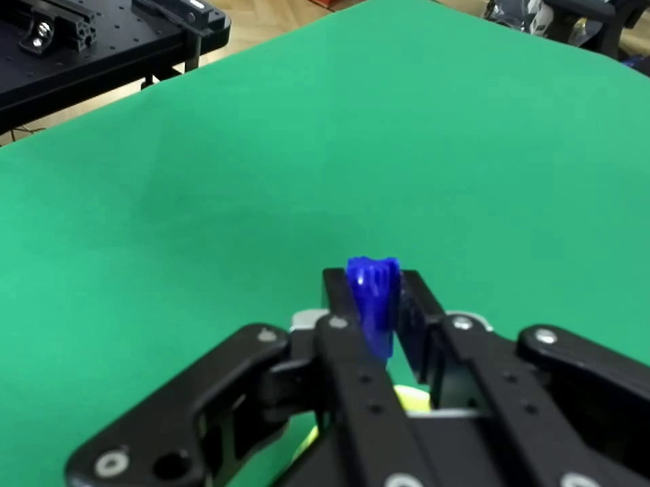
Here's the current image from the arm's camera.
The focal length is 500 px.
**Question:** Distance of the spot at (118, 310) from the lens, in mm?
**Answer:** The spot at (118, 310) sits about 309 millimeters away.

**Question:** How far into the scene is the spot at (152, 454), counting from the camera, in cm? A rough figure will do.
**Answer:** It's about 8 centimeters away.

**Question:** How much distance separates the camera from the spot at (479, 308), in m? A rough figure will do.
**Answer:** It's roughly 0.39 meters from the lens.

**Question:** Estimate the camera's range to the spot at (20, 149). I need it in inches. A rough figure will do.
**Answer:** About 15 inches.

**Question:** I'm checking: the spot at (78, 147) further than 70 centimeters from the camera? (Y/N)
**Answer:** N.

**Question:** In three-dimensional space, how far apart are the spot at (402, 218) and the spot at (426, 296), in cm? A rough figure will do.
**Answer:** Roughly 29 centimeters in a straight line.

